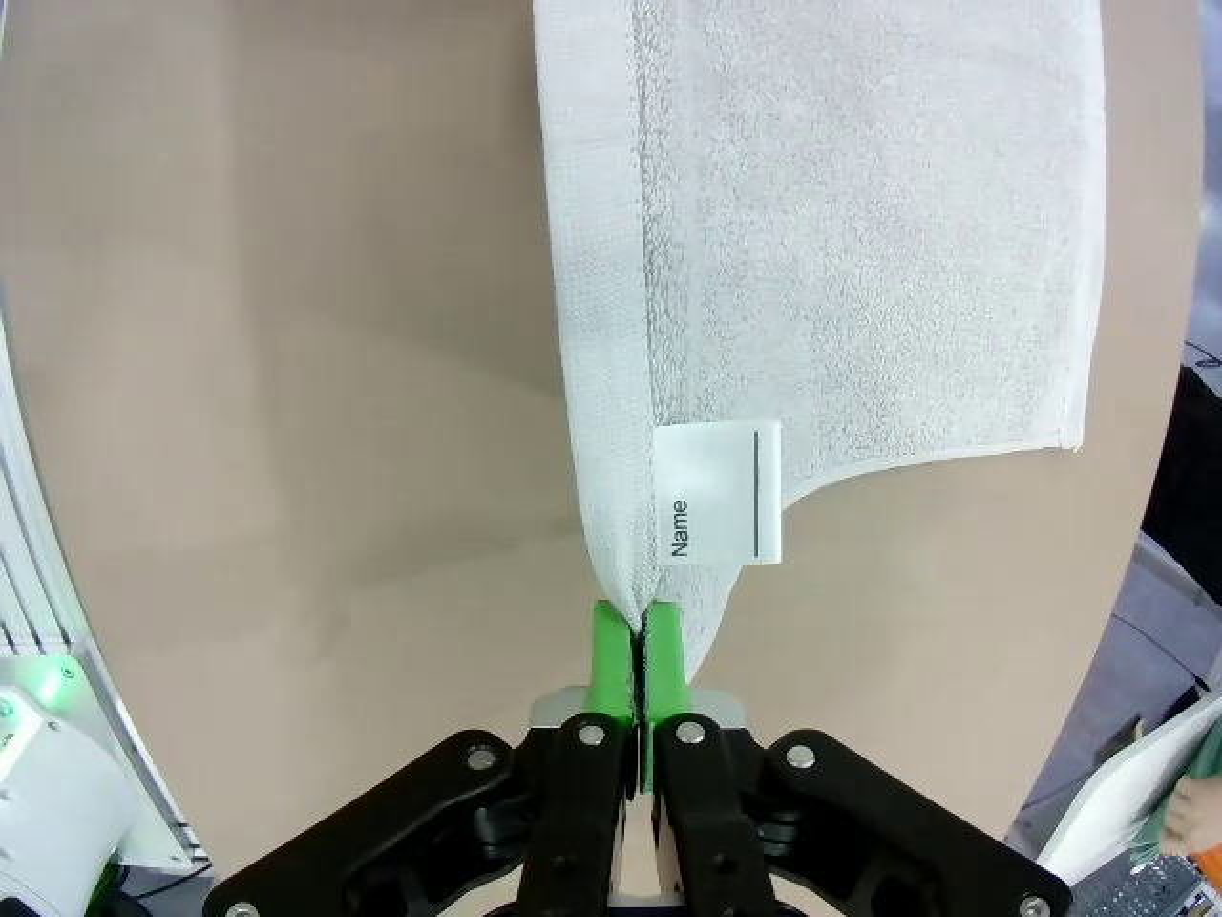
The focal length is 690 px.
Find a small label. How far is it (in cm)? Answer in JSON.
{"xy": [715, 469], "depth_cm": 15.5}
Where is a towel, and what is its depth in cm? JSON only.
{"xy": [825, 209], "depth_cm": 23.8}
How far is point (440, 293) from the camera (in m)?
0.223
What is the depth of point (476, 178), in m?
0.211
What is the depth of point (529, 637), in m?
0.284
